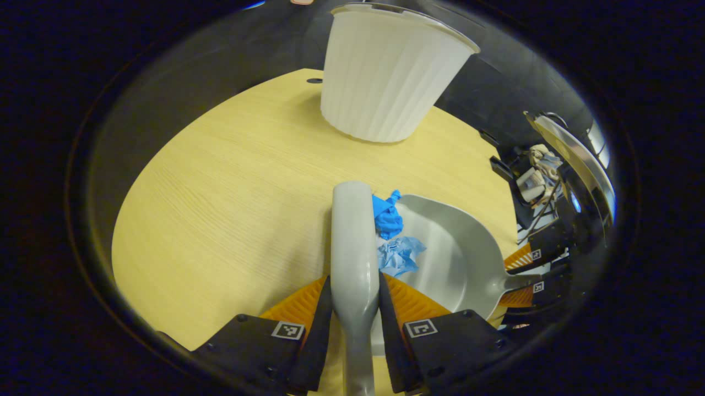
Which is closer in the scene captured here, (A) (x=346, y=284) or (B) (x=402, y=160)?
(A) (x=346, y=284)

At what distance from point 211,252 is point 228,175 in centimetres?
11.4

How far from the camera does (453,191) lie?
25.9cm

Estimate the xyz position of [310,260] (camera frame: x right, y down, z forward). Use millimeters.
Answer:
(-43, 70, 167)

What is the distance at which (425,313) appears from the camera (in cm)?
7.4

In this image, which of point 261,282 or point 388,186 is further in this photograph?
point 388,186

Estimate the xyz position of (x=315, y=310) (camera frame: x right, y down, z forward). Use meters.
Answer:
(-0.021, 0.073, 0.084)

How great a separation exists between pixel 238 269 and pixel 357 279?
0.416ft

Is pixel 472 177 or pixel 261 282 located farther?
pixel 472 177

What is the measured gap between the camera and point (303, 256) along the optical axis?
168 mm

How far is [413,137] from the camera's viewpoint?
1.011 ft

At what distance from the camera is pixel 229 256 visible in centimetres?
14.6

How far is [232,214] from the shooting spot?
0.168m

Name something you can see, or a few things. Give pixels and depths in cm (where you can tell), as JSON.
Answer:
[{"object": "wooden desktop", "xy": [220, 187], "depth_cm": 17.9}, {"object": "blue scraps", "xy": [390, 232], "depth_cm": 17.2}, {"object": "white ribbed garbage bin", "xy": [386, 77]}, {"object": "dustpan", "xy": [457, 252]}, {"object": "grey broom", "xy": [352, 242], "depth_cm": 12.5}]

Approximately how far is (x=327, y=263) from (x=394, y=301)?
3.67 inches

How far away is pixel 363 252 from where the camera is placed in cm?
12.3

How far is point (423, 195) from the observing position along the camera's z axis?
239 mm

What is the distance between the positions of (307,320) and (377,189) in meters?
0.188
